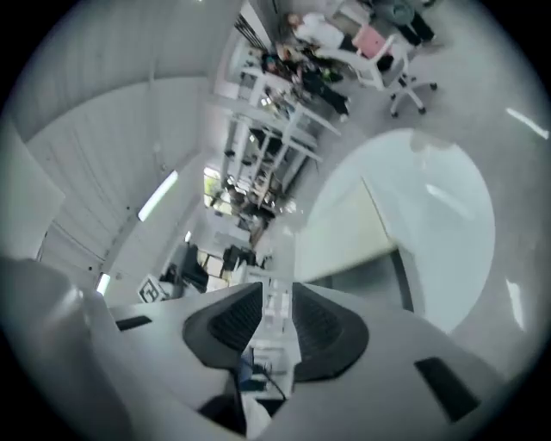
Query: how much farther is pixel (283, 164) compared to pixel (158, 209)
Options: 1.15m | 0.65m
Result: 1.15m
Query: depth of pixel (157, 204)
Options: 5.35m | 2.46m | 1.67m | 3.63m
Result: 2.46m
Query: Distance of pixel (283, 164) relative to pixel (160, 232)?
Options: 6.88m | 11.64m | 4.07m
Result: 4.07m
